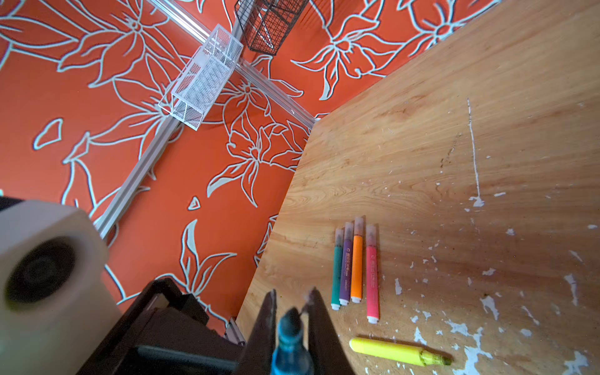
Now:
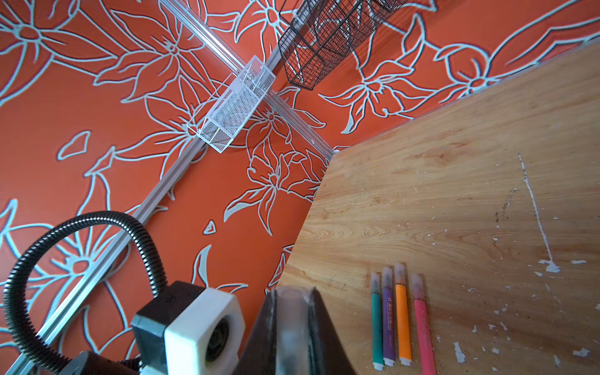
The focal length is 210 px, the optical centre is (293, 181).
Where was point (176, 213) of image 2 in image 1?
[158, 192]
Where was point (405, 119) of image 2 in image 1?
[378, 78]
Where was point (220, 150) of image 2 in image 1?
[196, 127]
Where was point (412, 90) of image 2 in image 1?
[381, 46]
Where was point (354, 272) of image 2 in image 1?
[324, 230]
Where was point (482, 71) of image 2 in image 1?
[447, 16]
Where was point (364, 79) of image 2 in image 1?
[332, 38]
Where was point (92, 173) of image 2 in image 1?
[71, 159]
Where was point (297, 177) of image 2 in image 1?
[279, 149]
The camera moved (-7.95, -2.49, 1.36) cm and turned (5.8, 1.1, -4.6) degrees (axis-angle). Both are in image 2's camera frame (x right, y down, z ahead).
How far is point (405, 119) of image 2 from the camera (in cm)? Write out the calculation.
Same point in image 1: (378, 78)
Lens distortion: small
With the camera's turn undone = (378, 78) rotated by (-5.8, -1.1, 4.6) degrees = (377, 110)
Disparity in x = 377 − 405 = -28 px
Pixels from centre = 377 − 293 = 84 px
Depth = (focal length × move right − pixels from centre × move ahead) / disparity = (210 × (-7.95) − 84 × 1.36) / (-28) = (-1669.5 − 114.24) / (-28) = -1783.74 / (-28) = 63.7 cm
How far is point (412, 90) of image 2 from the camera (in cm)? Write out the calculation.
Same point in image 1: (381, 46)
Lens distortion: small, but non-square pixels can throw off triangulation
Estimated depth ≈ 56.0 cm
